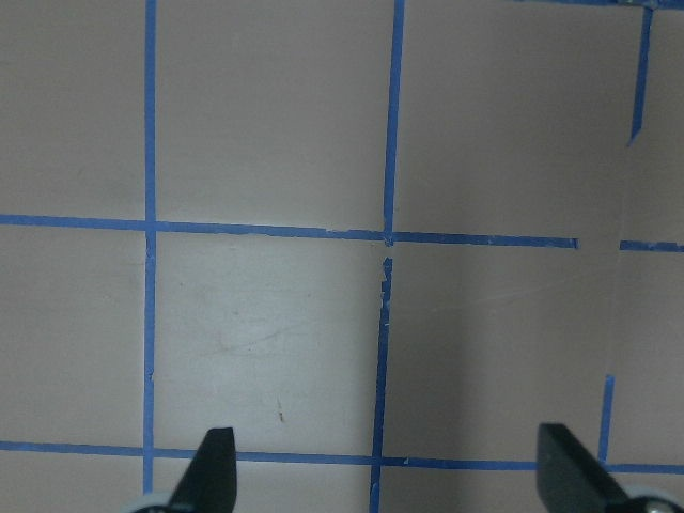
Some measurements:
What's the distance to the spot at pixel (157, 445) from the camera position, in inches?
20.6
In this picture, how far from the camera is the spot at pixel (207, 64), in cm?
48.2
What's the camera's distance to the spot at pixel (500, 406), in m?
0.521
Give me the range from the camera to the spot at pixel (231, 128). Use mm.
489
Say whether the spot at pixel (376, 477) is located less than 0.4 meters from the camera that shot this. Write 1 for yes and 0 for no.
0
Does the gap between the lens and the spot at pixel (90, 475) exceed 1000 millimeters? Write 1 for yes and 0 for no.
0
